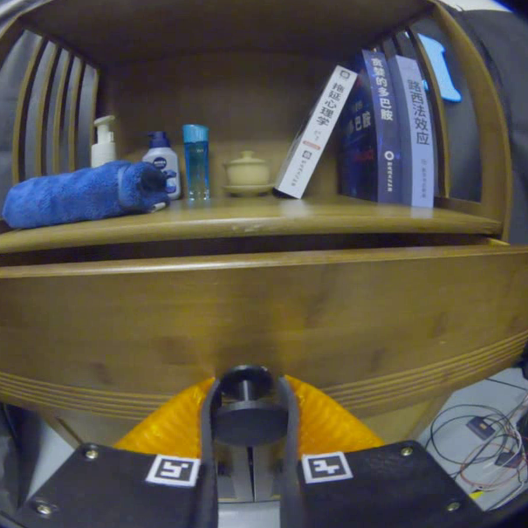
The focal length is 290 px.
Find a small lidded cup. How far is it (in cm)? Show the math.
Position in the image: (248, 171)
Opposite edges: (226, 173), (270, 173)
Span in the image = 270 − 226 = 44 px
Actual span ≈ 6.6 cm
Distance = focal length × actual span ÷ span in the image = 290 × 6.6 ÷ 44 = 43.5 cm
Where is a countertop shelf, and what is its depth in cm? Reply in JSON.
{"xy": [245, 219], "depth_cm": 19.2}
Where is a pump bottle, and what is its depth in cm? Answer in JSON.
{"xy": [103, 144], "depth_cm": 37.6}
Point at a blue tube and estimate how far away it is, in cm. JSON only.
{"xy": [195, 161], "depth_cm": 41.3}
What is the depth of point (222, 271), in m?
0.130
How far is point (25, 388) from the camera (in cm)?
15.0
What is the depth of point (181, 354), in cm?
14.2
